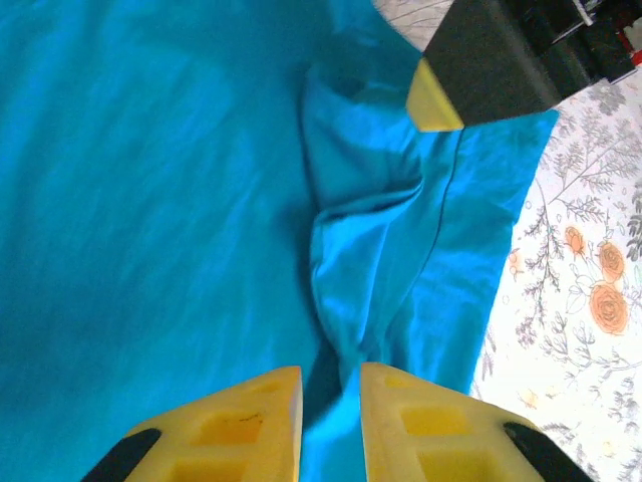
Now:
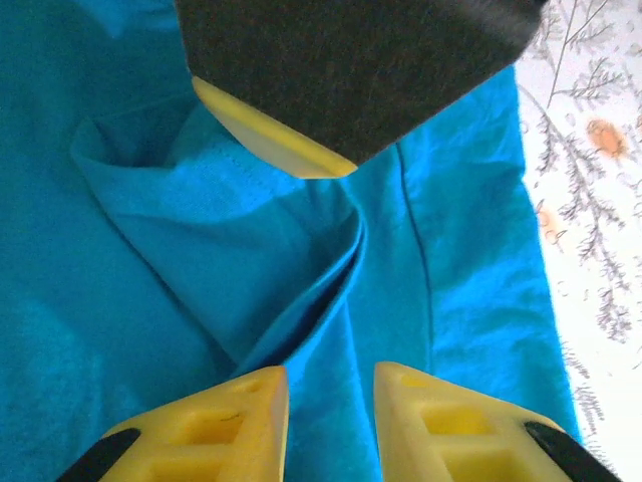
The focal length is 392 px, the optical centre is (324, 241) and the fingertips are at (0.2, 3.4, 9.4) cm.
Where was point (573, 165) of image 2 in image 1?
[546, 242]
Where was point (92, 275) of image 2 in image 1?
[275, 138]
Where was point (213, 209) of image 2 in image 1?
[356, 136]
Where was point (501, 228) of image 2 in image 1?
[487, 240]
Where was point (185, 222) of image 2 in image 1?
[338, 136]
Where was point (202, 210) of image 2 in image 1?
[351, 134]
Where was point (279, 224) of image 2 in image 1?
[378, 164]
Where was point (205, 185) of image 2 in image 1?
[361, 121]
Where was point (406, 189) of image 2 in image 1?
[447, 192]
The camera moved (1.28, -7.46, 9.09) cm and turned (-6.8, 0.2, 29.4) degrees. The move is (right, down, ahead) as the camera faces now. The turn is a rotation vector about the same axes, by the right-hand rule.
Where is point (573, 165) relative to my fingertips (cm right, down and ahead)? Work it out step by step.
In image 1: (546, 242)
Lens distortion: small
With the camera's turn undone = (546, 242) rotated by (6.8, -0.2, -29.4) degrees = (509, 86)
Parallax in y = 86 - 165 = -79 px
Pixels from centre = 86 - 241 = -155 px
Depth = (focal length × move down - pixels from centre × move ahead) / parallax = (392 × (-7.46) - (-155) × 9.09) / (-79) = (-2924.32 - (-1408.95)) / (-79) = -1515.37 / (-79) = 19.2 cm
Right of the camera ≈ 12.4 cm
Down from the camera ≈ -3.8 cm
From the fingertips = (right, down, depth) - fingertips = (12.4, -3.8, 19.2) - (0.2, 3.4, 9.4) = (12.2, -7.2, 9.8) cm
Would closing now pinch that exact spot? no
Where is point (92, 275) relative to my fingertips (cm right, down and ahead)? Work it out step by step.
In image 1: (275, 138)
Lens distortion: small
With the camera's turn undone = (275, 138) rotated by (6.8, -0.2, -29.4) degrees = (214, 128)
Parallax in y = 128 - 275 = -147 px
Pixels from centre = 128 - 241 = -113 px
Depth = (focal length × move down - pixels from centre × move ahead) / parallax = (392 × (-7.46) - (-113) × 9.09) / (-147) = (-2924.32 - (-1027.17)) / (-147) = -1897.15 / (-147) = 12.9 cm
Right of the camera = (x - centre x) × depth / focal length = (92 - 324) × 12.9 / 392 = -7.6 cm
Down from the camera = (y - centre y) × depth / focal length = (275 - 241) × 12.9 / 392 = 1.1 cm
From the fingertips = (right, down, depth) - fingertips = (-7.6, 1.1, 12.9) - (0.2, 3.4, 9.4) = (-7.8, -2.3, 3.5) cm
Would closing now pinch that exact spot? no
